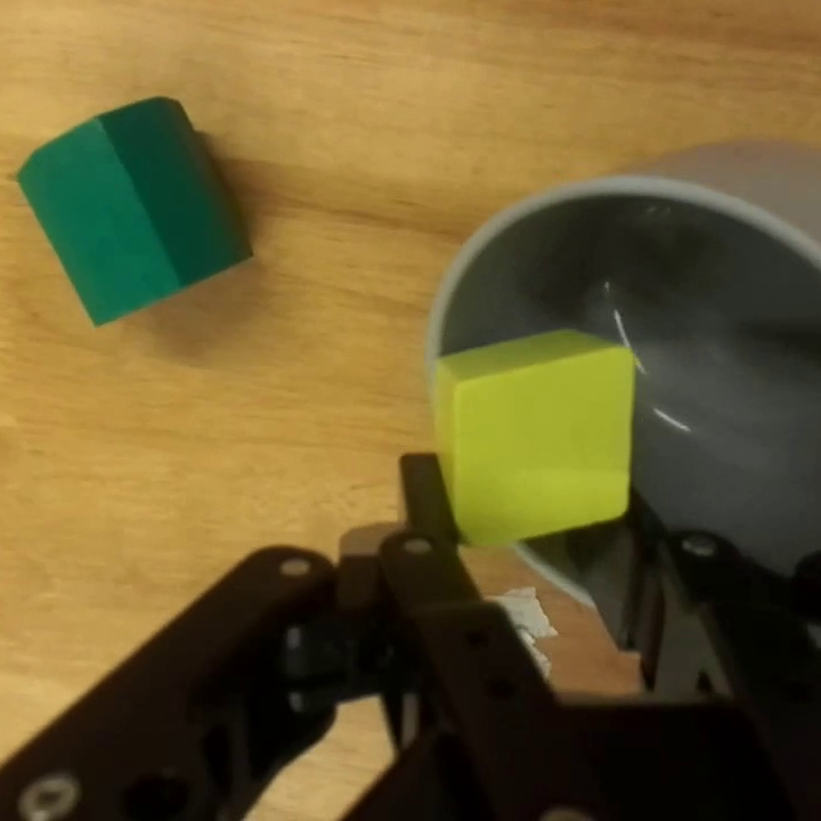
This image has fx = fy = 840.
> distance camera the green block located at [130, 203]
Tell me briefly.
Estimated at 0.171 metres.
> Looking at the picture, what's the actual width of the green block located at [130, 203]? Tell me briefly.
My estimate is 0.038 metres.
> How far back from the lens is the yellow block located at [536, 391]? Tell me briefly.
It's roughly 0.128 metres from the lens.
